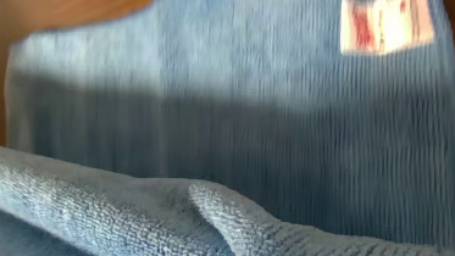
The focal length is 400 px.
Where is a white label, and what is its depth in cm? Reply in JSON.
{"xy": [386, 24], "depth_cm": 15.7}
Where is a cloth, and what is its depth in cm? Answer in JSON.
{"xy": [247, 146], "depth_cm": 18.8}
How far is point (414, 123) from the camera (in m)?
0.152
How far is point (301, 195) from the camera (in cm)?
17.4
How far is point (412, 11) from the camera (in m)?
0.152
